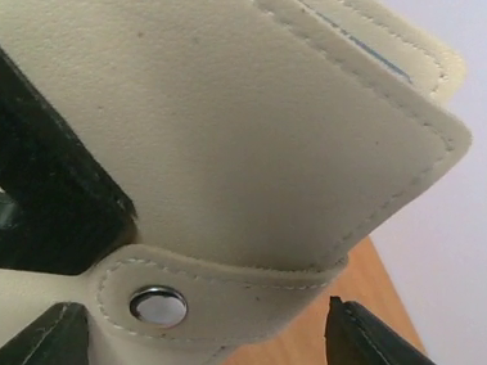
camera depth of the beige cover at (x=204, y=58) = 0.064m
gripper-frame in-plane TCP move to the beige cover = 0.000m to the left / 0.054m up
